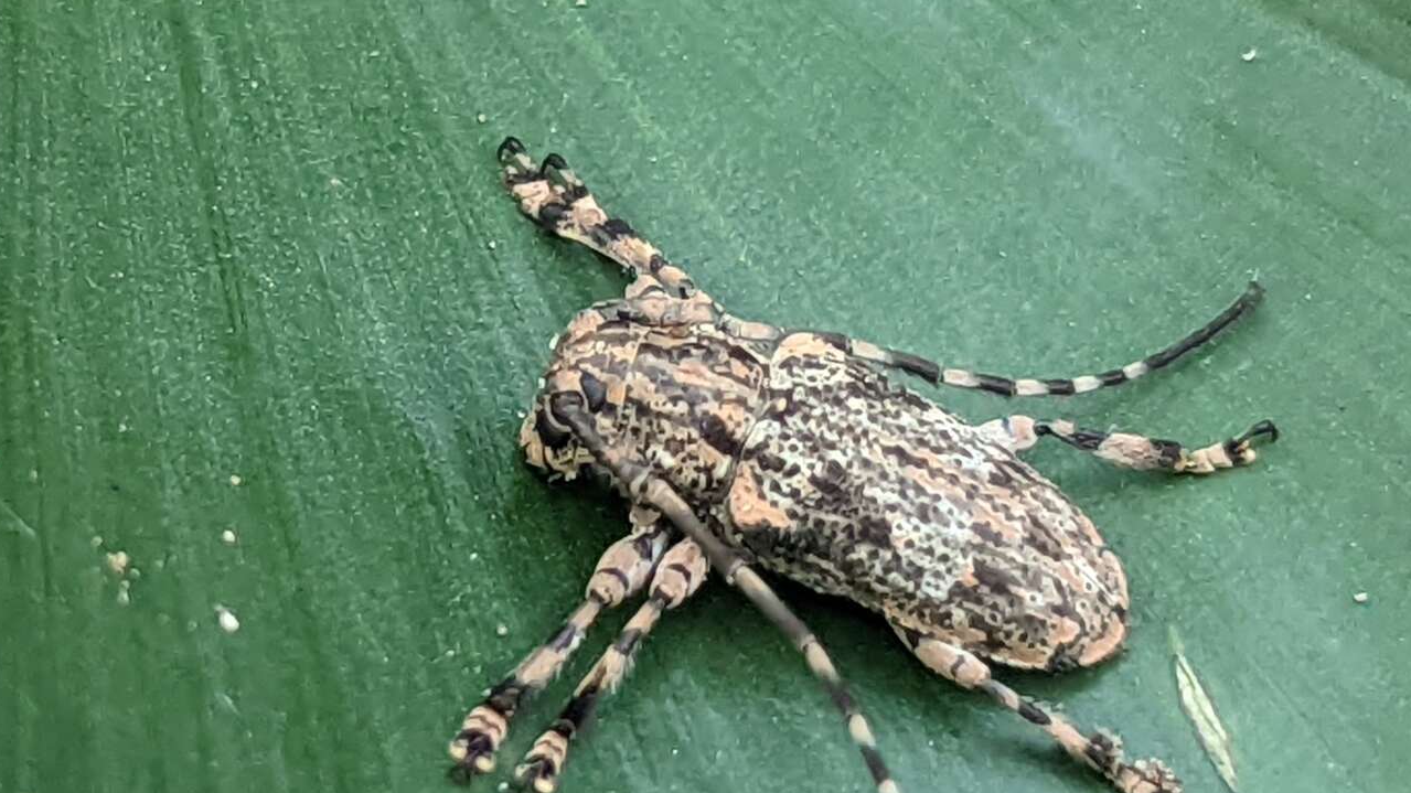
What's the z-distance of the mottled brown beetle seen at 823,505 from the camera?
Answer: 1.5 in.
